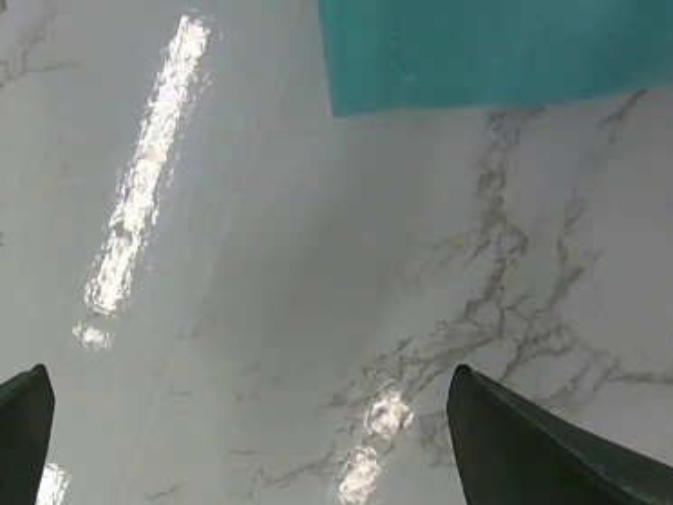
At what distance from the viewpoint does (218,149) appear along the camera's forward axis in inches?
7.59

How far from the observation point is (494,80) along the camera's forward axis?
7.17 inches

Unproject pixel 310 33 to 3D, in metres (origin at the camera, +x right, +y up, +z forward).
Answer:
(-0.007, 0.056, 0.185)

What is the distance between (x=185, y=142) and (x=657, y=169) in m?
0.12

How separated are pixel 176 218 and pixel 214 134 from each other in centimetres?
2.6

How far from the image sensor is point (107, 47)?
0.19 metres

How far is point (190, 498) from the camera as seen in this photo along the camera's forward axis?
217 mm

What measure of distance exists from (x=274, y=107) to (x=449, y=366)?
0.281 ft

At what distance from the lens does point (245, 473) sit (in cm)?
21.3

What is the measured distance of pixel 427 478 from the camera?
0.684ft

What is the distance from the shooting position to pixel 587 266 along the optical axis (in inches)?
7.54

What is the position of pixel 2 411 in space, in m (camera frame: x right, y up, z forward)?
(-0.057, -0.027, 0.114)

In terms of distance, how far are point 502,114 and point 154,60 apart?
0.301 feet

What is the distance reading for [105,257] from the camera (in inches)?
7.96

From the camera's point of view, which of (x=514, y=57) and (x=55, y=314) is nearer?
(x=514, y=57)

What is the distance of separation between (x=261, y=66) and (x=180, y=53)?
22 mm

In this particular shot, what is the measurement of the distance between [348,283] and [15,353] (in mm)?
107

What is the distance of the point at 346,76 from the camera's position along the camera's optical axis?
18.5 cm

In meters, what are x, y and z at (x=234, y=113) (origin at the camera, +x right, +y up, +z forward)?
(-0.028, 0.037, 0.190)

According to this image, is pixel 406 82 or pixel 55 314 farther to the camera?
pixel 55 314
